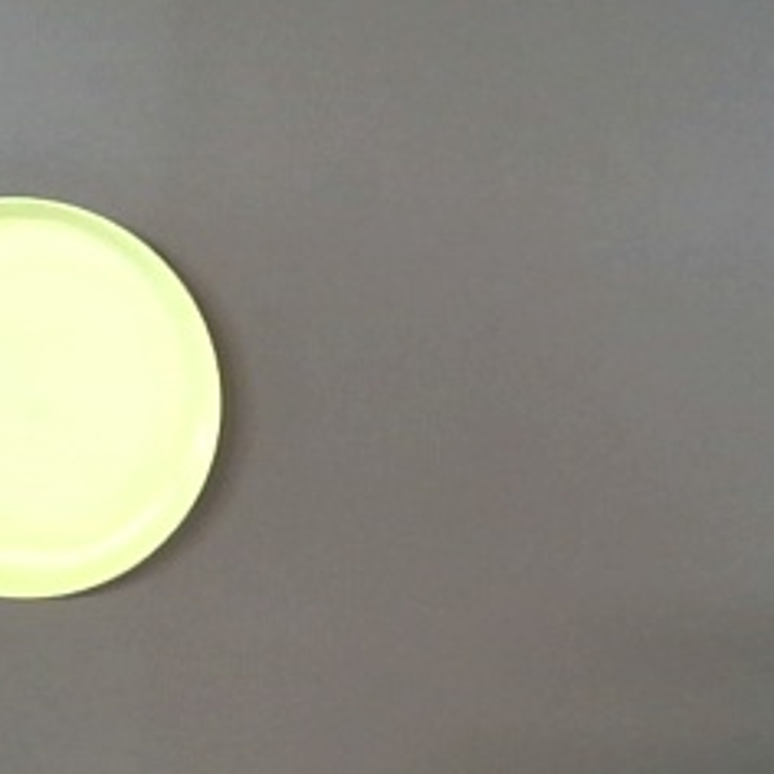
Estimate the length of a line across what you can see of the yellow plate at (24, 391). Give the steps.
Real span ~ 18.6 cm
Edge pixels: (21, 198), (21, 595)
Span in the image = 595 - 198 = 397 px
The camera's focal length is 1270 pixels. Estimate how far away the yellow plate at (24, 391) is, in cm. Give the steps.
Distance from the camera = focal length * real span / span in the image = 1270 * 18.6 / 397 = 59.5 cm
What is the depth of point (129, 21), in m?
0.581
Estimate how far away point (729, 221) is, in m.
0.590
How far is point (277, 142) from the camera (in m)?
0.587
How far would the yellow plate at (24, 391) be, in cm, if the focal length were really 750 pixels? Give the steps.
Distance from the camera = focal length * real span / span in the image = 750 * 18.6 / 397 = 35.1 cm
